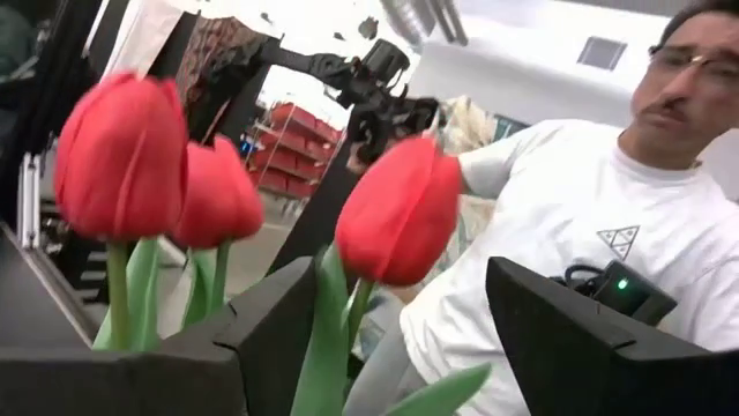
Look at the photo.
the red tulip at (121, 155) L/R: left
